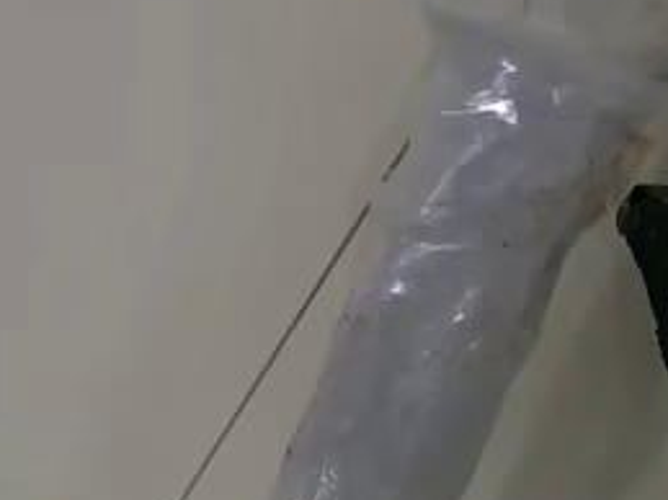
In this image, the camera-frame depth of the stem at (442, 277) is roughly 109 millimeters.
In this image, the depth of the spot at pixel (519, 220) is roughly 104 millimeters.
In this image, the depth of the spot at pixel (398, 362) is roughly 113 millimeters.
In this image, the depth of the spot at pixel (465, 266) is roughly 107 millimeters.
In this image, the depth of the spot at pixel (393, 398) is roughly 114 millimeters.
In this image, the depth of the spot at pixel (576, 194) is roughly 102 millimeters.
